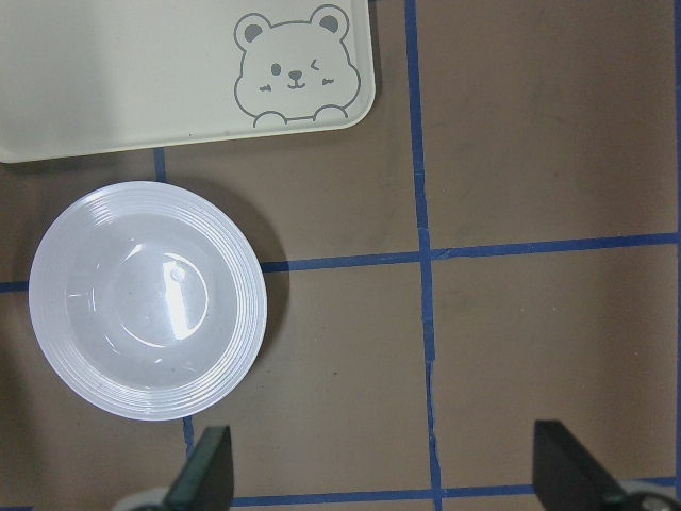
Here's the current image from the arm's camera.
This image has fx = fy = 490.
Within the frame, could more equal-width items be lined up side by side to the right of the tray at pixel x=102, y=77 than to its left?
yes
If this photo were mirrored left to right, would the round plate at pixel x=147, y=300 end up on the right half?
yes
